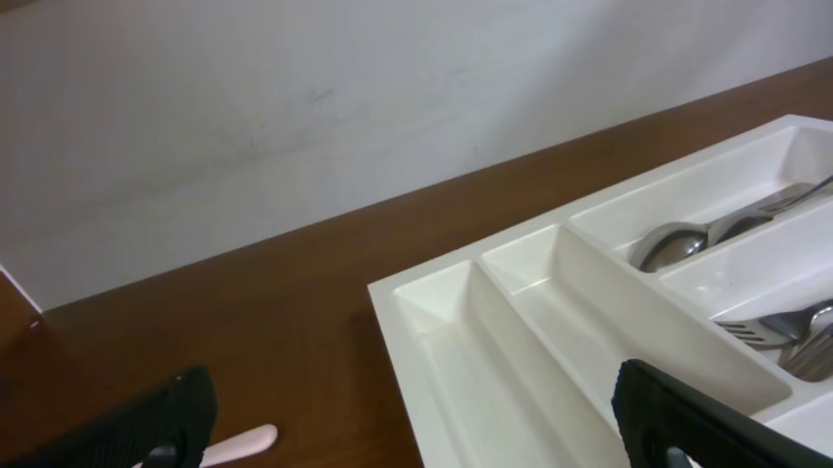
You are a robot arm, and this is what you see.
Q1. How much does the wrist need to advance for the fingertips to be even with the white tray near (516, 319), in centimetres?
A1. 16.5 cm

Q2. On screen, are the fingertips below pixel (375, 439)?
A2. No

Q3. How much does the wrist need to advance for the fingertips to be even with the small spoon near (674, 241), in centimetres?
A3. 24.3 cm

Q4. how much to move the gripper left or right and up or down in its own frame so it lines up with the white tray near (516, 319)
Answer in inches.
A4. Right: 2.7 in, then down: 4.3 in

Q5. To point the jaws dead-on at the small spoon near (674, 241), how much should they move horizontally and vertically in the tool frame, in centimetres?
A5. Right: 21.5 cm, then down: 8.7 cm

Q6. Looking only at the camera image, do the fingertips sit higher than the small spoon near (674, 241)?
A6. No

